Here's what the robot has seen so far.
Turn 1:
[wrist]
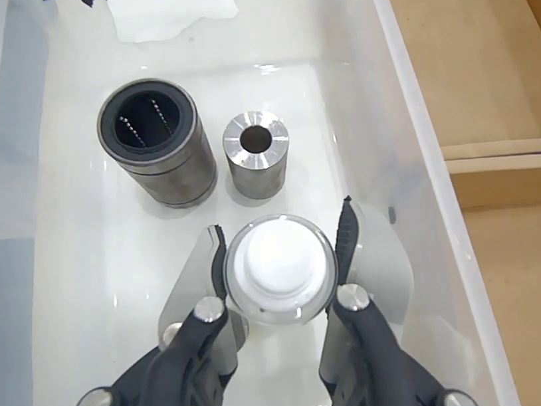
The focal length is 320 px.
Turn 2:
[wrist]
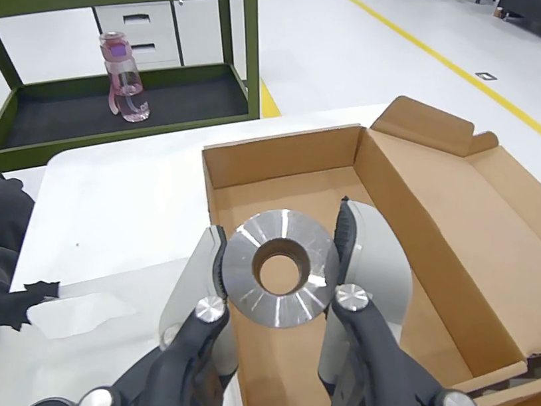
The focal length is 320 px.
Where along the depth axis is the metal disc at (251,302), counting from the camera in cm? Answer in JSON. {"estimate_cm": 10.6}
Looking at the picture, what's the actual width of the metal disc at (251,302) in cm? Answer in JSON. {"estimate_cm": 3.8}
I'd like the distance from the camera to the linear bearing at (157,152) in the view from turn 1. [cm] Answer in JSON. {"estimate_cm": 16.0}
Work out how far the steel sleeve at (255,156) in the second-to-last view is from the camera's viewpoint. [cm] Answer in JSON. {"estimate_cm": 18.3}
